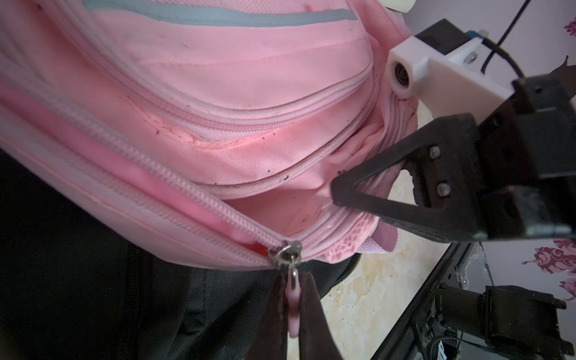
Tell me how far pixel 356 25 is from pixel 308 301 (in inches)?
7.46

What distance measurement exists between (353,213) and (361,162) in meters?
0.033

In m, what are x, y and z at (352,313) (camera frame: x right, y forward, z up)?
(0.084, 0.265, -0.172)

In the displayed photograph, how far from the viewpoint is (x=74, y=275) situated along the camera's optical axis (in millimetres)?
102

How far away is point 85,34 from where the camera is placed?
0.069 metres

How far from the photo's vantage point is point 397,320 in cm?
31.3

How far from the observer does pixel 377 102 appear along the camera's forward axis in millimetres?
171

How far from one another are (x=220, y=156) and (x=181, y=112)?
0.025 m

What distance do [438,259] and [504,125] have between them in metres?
0.426

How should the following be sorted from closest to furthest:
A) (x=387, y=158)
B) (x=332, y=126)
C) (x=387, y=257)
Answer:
(x=387, y=158) → (x=332, y=126) → (x=387, y=257)

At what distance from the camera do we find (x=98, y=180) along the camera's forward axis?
0.226ft

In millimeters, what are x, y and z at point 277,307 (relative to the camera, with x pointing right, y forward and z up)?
(-4, 71, -44)

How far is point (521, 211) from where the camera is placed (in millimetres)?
88

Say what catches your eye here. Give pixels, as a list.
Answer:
- metal slider (285, 253)

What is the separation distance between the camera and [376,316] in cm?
28.9

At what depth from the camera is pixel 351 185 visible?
4.92 inches

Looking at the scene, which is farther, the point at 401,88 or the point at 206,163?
the point at 401,88

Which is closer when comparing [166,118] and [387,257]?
[166,118]
